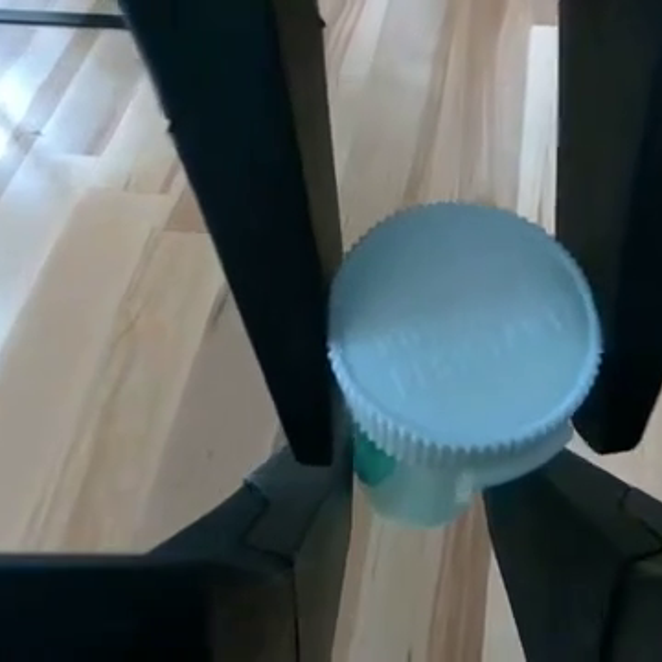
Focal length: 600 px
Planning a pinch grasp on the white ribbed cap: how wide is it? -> Approximately 0.028 metres
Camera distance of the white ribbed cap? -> Approximately 0.061 metres
